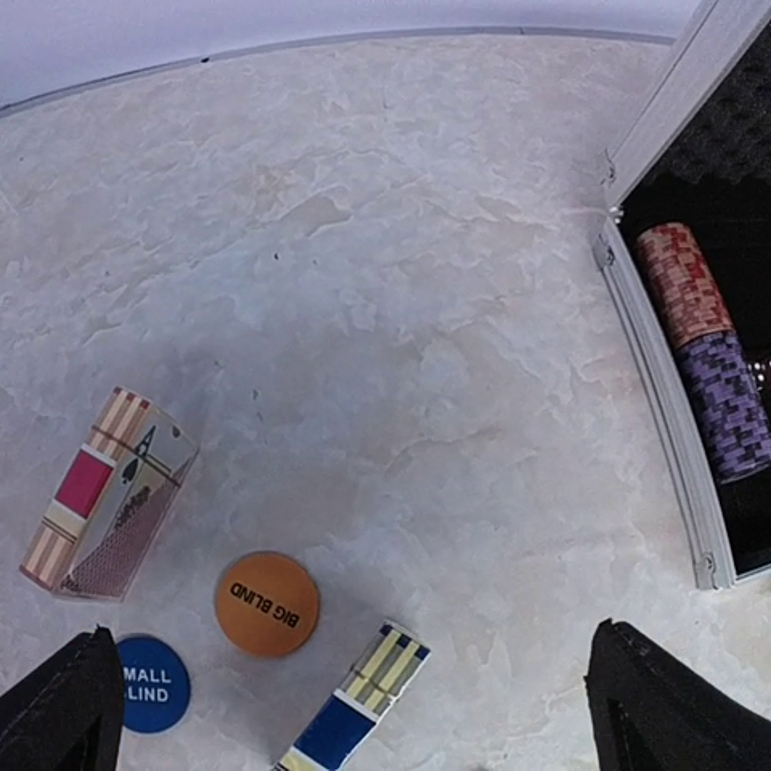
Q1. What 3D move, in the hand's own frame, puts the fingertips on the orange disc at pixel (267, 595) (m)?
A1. 0.037 left; 0.110 down; 0.120 forward

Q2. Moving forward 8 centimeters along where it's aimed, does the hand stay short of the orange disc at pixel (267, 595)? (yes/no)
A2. yes

